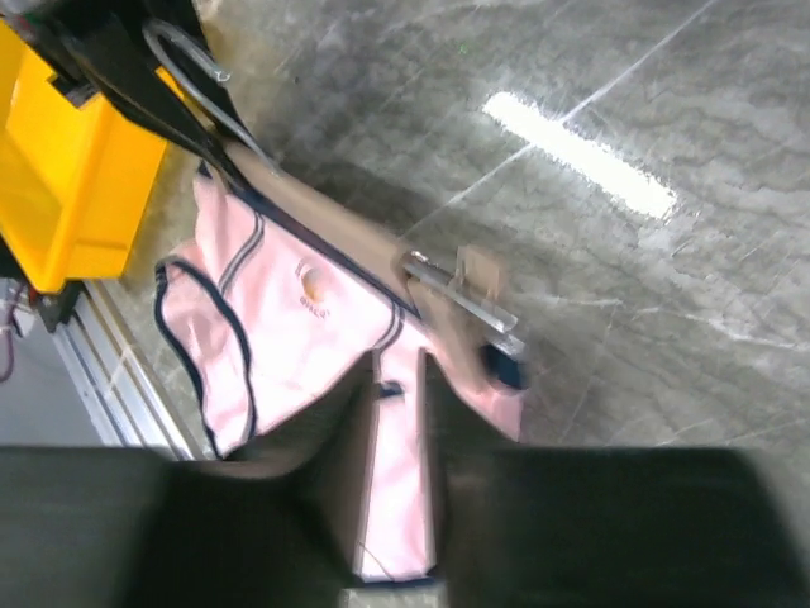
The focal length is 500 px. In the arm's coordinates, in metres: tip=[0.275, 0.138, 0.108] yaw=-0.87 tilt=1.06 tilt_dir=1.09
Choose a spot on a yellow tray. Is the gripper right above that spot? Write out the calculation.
Yellow tray: pixel (77, 167)
Going straight down, the gripper lands at: (523, 352)
Offset right in the picture ≈ -0.307 m
Offset up in the picture ≈ 0.125 m
Picture right, in the arm's axes = (cos(yaw), sin(yaw)) = (cos(-0.87), sin(-0.87)) = (0.645, -0.764)
Picture up, in the arm's axes = (-sin(yaw), cos(yaw)) = (0.764, 0.645)
Move = offset right * picture right + offset up * picture up = -0.307 * (0.645, -0.764) + 0.125 * (0.764, 0.645) = (-0.103, 0.315) m
Target = tip + move = (0.275, 0.138) + (-0.103, 0.315) = (0.172, 0.453) m
Distance to move = sqrt((-0.103)^2 + 0.315^2) = 0.331 m
Lined up (within 0.02 m)? 0.331 >= 0.02, so no
